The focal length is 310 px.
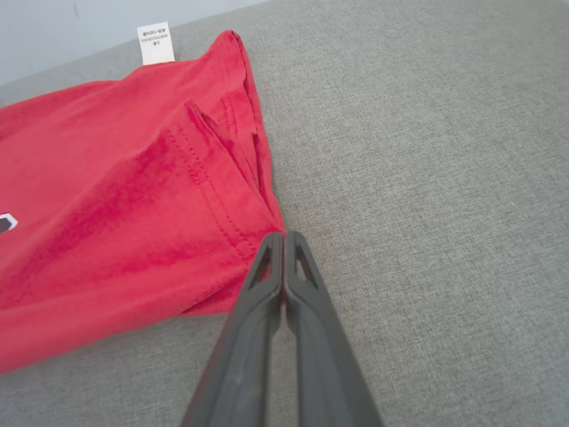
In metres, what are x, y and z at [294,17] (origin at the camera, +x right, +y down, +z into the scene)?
(0.009, -0.172, 0.282)

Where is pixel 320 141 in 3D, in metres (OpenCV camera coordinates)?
(0.021, -0.042, 0.186)

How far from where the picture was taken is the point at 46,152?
0.677ft

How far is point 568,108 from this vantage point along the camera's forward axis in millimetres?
177

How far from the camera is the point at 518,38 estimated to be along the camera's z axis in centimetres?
22.2

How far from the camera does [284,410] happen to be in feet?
0.39

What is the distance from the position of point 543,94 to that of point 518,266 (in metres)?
0.12

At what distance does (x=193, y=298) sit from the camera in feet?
0.43

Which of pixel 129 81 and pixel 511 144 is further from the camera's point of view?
pixel 129 81

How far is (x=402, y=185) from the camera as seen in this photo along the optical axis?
162 mm

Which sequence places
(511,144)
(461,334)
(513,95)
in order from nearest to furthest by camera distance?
(461,334), (511,144), (513,95)

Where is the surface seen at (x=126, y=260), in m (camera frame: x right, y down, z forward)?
(-0.076, 0.023, 0.150)

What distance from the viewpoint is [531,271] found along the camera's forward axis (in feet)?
0.43

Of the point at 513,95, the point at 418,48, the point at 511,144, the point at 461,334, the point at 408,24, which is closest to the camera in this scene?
the point at 461,334

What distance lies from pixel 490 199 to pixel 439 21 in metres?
0.17

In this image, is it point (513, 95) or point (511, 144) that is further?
point (513, 95)

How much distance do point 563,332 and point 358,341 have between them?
0.08 metres

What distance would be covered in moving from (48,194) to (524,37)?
0.34m

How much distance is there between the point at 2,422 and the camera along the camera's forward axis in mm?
130

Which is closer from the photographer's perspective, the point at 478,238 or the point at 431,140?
the point at 478,238

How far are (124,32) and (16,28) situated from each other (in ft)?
0.46

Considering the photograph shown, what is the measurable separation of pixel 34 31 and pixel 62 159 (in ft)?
1.25

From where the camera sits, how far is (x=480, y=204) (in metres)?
0.15
